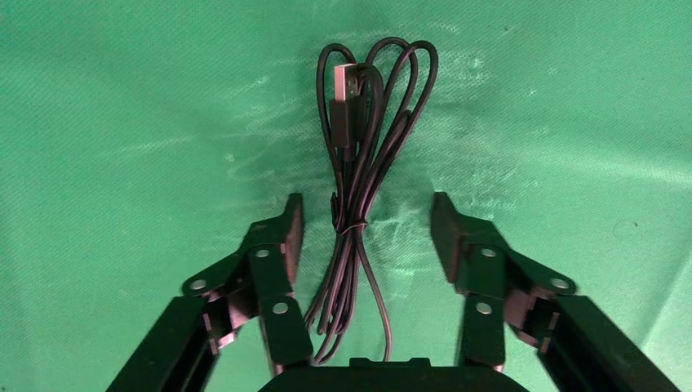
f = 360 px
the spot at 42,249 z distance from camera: 15.4 cm
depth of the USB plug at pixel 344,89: 13.7 cm
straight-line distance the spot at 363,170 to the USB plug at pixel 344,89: 3.4 cm
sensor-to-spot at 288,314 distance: 9.2 cm
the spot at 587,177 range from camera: 16.8 cm
